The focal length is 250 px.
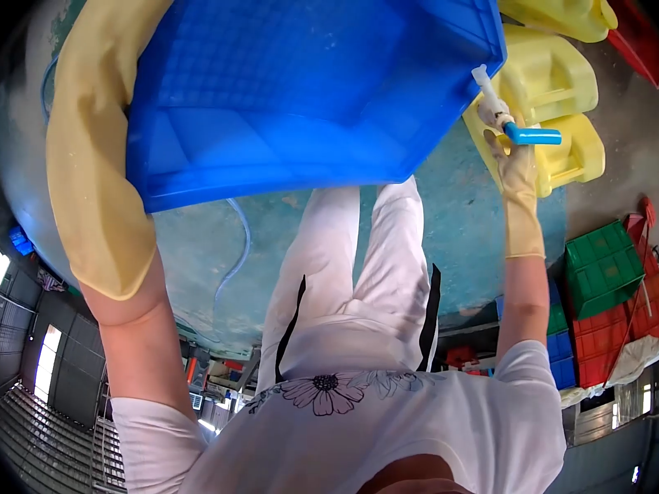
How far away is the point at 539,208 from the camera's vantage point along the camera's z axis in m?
0.880

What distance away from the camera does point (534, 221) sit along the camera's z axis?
0.319 meters

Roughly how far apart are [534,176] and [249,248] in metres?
1.447

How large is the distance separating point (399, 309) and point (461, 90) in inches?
17.02

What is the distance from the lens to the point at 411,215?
550 mm

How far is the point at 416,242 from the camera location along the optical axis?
1.707 feet

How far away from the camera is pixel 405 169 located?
17.72 inches

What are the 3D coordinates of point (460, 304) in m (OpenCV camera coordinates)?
(0.999, 0.436, 1.720)

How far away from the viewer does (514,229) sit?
337 mm

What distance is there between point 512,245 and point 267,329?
1.526 ft

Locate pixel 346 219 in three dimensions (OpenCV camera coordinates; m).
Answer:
(0.042, -0.067, 0.623)

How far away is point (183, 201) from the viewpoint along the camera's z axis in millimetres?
172

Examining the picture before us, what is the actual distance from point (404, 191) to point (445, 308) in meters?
1.537

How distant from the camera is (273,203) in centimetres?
116.6

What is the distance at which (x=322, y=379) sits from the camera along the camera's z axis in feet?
0.806

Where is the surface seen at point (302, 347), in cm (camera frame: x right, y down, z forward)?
(-4.2, 15.6, 37.2)

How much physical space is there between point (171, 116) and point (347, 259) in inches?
18.40
